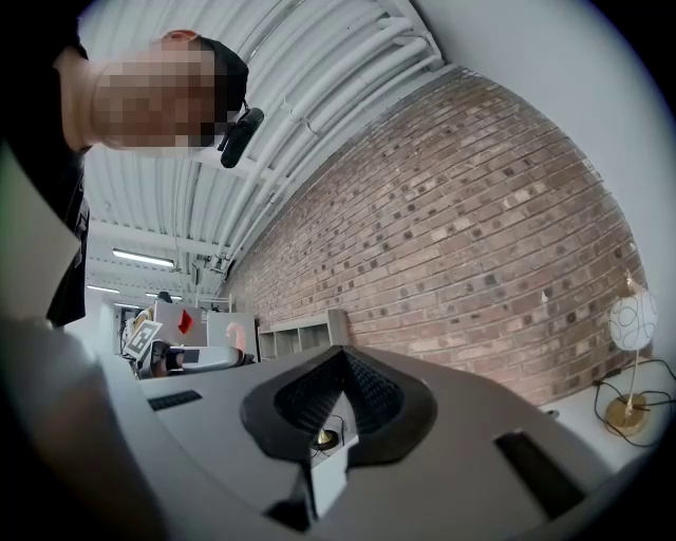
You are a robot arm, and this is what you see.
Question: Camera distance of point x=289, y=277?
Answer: 1325 mm.

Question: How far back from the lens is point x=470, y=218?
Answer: 509 mm.

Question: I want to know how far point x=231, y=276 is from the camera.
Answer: 3082 mm.

